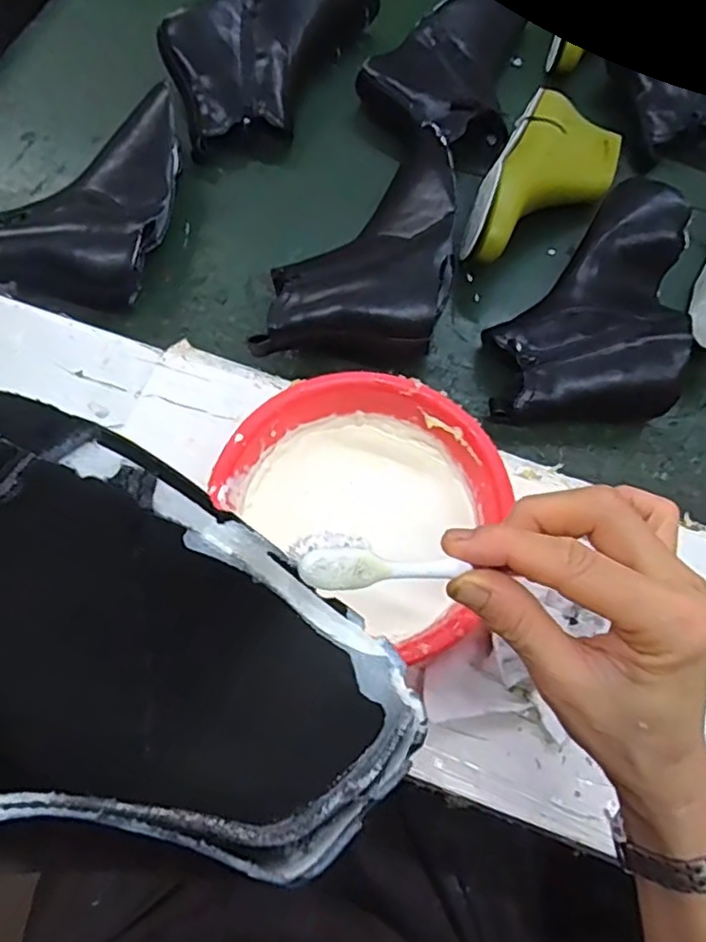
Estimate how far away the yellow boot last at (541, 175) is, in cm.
60.5
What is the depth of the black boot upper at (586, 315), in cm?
55.9
